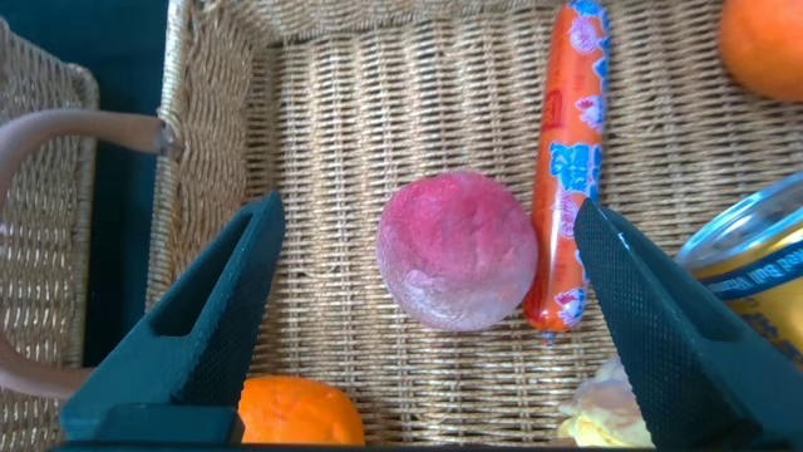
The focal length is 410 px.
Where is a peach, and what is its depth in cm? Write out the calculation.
Location: (458, 251)
Edge pixels: (375, 251), (536, 251)
Apparent size = 536 - 375 = 161 px
Physical size: about 6.7 cm
Distance from the camera = focal length * physical size / apparent size = 410 * 6.7 / 161 = 17.1 cm
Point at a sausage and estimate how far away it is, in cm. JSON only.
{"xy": [571, 165], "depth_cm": 18.9}
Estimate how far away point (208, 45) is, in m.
0.214
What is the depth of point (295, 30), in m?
0.248
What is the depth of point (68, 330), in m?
0.236
